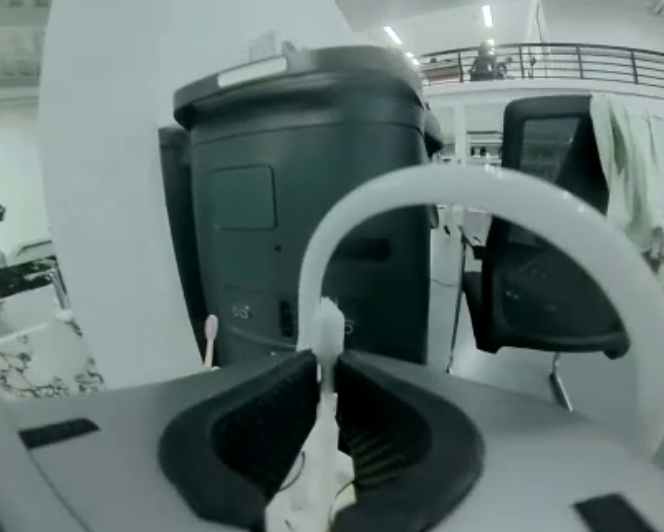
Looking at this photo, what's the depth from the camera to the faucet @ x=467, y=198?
9.9 centimetres.

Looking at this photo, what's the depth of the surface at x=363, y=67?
29.5 centimetres.

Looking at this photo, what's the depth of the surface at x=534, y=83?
298.5 centimetres.

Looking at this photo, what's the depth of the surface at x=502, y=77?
333.7 centimetres.

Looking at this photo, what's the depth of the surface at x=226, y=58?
118.7 centimetres.

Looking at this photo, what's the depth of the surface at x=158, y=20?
31.6 centimetres.

